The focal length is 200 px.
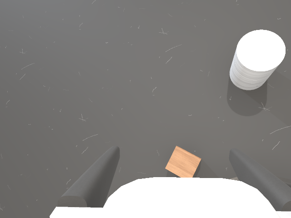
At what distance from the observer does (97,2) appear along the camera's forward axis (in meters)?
0.307

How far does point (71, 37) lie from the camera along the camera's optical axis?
30.5 cm

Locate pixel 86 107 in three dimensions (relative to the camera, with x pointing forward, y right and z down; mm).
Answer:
(273, -77, -1)

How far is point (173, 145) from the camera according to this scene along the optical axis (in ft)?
0.754

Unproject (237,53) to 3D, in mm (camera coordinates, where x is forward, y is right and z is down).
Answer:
(179, 84, -50)

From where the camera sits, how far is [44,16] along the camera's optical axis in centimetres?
32.9

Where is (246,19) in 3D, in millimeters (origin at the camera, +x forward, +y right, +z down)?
(238, 122, -109)

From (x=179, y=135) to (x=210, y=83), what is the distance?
2.82 inches

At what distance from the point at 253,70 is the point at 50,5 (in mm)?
316

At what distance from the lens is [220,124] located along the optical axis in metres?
0.220

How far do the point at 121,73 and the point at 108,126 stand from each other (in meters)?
0.072

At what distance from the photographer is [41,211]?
0.258m

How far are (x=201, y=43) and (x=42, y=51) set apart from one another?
0.761ft

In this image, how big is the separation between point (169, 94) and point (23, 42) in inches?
9.74

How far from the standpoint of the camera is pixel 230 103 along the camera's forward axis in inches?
8.75

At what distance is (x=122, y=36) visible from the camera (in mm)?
281

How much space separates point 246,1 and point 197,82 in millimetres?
120

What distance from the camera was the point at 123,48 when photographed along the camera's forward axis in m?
0.277
